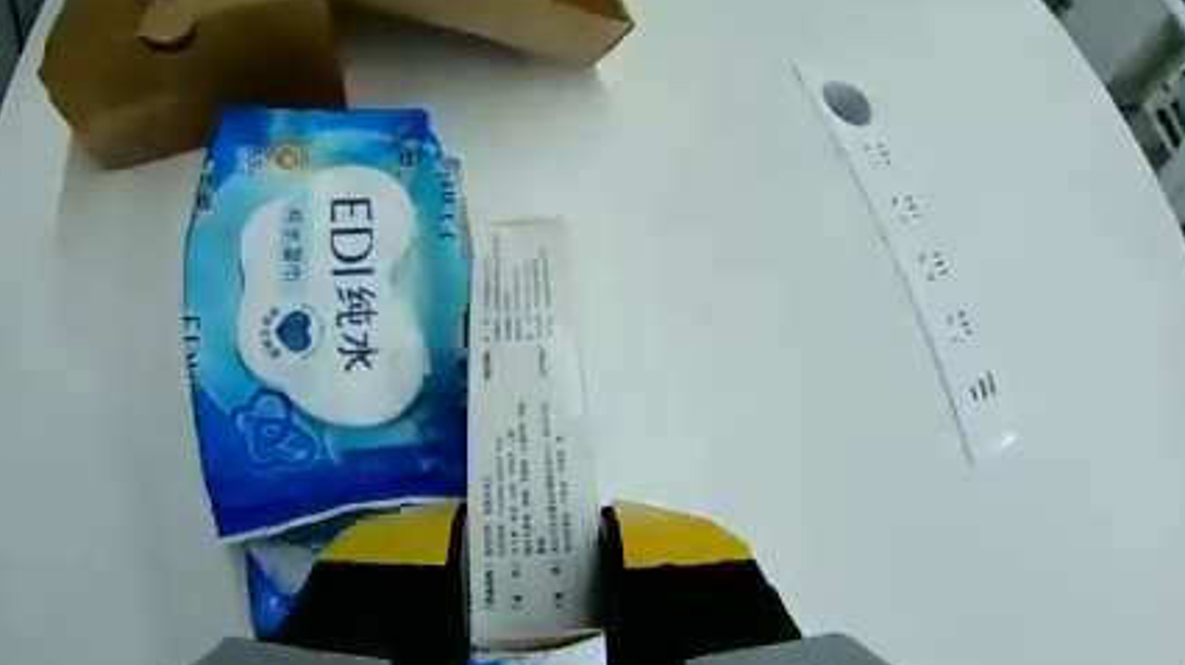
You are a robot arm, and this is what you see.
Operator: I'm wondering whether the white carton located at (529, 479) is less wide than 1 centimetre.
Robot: No
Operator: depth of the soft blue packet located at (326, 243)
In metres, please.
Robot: Approximately 0.224 metres
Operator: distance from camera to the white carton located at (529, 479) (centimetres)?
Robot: Approximately 11.0 centimetres
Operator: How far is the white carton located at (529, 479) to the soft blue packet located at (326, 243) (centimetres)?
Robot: Approximately 14.9 centimetres
